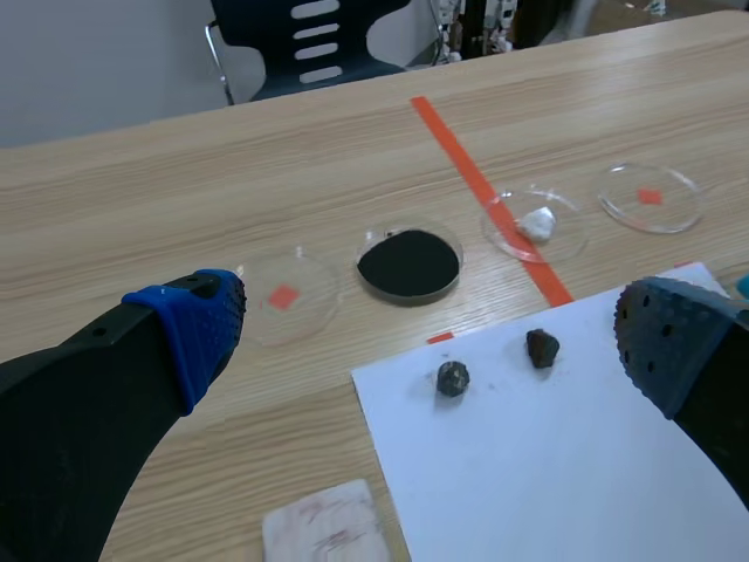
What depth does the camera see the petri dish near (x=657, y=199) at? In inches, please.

16.8 in.

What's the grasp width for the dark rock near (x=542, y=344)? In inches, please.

0.8 in.

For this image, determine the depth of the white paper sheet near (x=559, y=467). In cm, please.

28.2 cm.

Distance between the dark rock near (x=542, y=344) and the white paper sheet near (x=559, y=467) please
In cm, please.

8.0 cm.

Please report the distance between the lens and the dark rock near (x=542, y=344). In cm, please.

31.6 cm.

